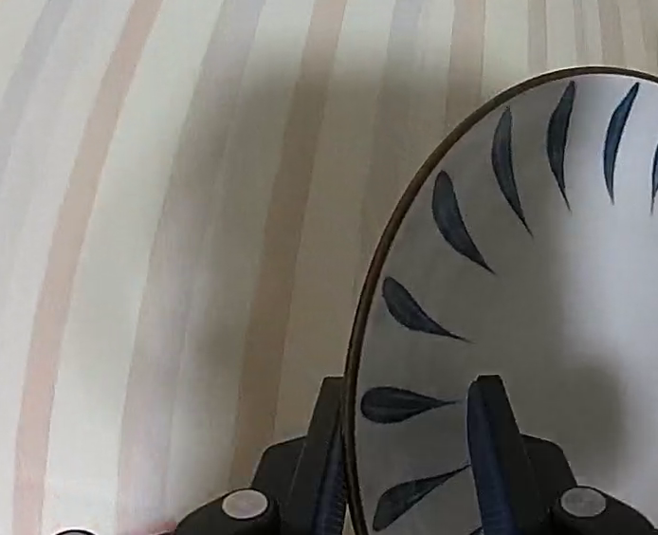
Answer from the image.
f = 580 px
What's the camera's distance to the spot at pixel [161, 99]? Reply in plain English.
Seen from the camera, the spot at pixel [161, 99] lies at a depth of 21.9 cm.
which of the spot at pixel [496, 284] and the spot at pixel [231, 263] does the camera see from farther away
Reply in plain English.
Of the spot at pixel [496, 284] and the spot at pixel [231, 263], the camera is farther from the spot at pixel [231, 263].
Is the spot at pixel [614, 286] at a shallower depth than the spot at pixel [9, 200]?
yep
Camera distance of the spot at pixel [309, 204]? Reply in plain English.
Along the camera's viewing axis, the spot at pixel [309, 204] is 21.9 cm out.
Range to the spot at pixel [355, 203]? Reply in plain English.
The range from the camera to the spot at pixel [355, 203] is 22.2 cm.
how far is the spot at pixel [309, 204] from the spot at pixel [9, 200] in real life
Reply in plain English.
The vector from the spot at pixel [9, 200] to the spot at pixel [309, 204] has a length of 11.9 cm.
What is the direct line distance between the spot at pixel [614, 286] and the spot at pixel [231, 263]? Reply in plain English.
The actual distance between the spot at pixel [614, 286] and the spot at pixel [231, 263] is close to 13.2 cm.
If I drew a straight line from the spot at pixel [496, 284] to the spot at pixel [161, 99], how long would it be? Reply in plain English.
From the spot at pixel [496, 284] to the spot at pixel [161, 99] it is 14.7 cm.
